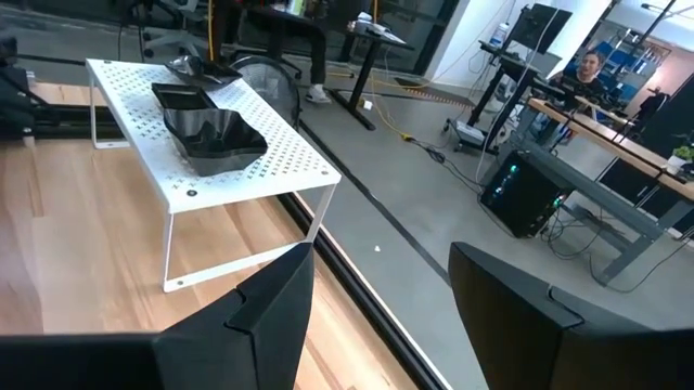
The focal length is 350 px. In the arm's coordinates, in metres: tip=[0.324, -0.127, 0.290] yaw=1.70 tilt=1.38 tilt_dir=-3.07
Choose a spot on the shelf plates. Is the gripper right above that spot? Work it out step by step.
Shelf plates: at (211, 125)
Where the gripper would land: below the image
Error right in the image ≈ -0.147 m
Error up in the image ≈ 0.305 m
Image right, in the arm's axes = (cos(yaw), sin(yaw)) = (cos(1.70), sin(1.70)) = (-0.129, 0.992)
Image up, in the arm's axes = (-sin(yaw), cos(yaw)) = (-0.992, -0.129)
Move = error right × image right + error up × image up = -0.147 × (-0.129, 0.992) + 0.305 × (-0.992, -0.129) = (-0.284, -0.185) m
Goal = tip + move = (0.324, -0.127) + (-0.284, -0.185) = (0.040, -0.312) m
Length of the move = √((-0.284)² + (-0.185)²) = 0.339 m
Lined up (within 0.02 m)? 0.339 ≥ 0.02, so no
